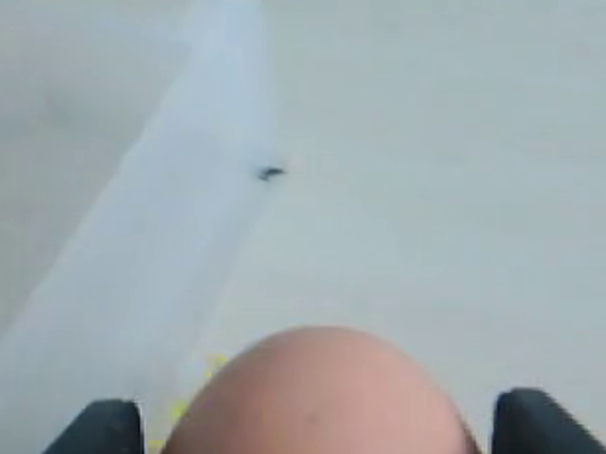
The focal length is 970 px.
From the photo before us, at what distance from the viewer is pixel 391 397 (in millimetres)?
106

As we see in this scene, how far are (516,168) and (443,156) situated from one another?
0.024 meters

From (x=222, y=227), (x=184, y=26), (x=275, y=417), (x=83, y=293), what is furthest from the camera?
(x=184, y=26)

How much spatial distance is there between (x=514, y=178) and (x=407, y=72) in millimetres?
62

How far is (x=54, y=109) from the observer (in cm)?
34.5

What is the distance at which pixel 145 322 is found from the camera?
285 mm

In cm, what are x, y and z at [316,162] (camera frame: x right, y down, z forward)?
(0.5, -2.2, 33.2)

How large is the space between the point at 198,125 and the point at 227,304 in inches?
2.39

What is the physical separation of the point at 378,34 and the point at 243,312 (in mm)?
129

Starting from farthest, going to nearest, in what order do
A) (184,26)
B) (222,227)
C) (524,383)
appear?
(184,26) → (222,227) → (524,383)

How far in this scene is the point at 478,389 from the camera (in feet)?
0.903

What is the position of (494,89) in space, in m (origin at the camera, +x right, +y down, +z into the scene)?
(0.068, -0.049, 0.343)

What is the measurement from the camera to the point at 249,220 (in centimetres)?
32.0

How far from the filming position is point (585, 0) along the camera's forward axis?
0.364m

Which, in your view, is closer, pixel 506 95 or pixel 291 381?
pixel 291 381

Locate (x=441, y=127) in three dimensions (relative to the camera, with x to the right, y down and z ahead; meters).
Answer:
(0.048, -0.035, 0.336)

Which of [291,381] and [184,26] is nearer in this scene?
[291,381]

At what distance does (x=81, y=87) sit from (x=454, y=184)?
13.1 cm

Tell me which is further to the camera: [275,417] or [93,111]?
[93,111]

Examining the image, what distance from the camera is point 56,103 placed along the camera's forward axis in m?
0.342

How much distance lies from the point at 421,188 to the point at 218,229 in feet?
0.224

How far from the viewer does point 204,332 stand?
297 mm

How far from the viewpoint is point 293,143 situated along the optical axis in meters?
0.338
